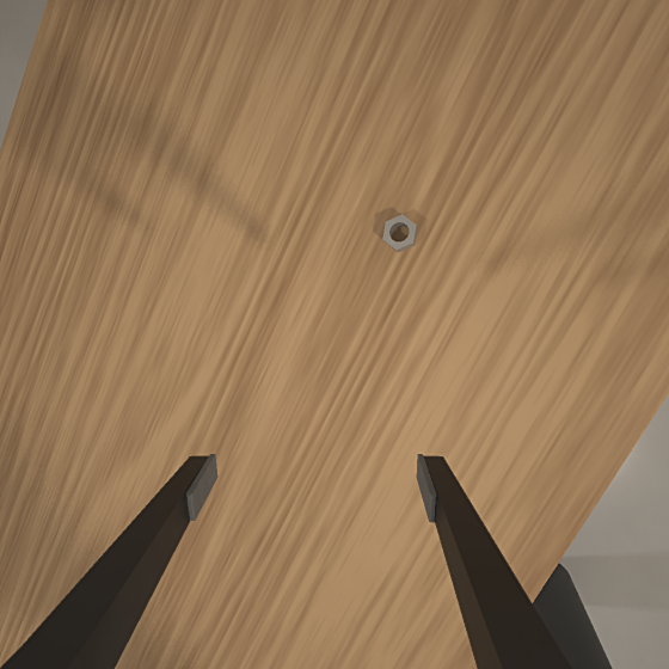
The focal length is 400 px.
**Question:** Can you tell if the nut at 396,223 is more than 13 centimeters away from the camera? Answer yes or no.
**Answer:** yes

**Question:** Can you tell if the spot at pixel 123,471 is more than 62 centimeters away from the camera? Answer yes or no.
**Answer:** no

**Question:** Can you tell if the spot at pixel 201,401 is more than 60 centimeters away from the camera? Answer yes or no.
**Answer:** no

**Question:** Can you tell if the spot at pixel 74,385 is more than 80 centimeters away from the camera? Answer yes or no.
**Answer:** no

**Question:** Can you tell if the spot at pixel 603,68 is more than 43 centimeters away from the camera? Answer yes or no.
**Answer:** no

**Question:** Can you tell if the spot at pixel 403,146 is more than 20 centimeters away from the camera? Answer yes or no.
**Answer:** yes

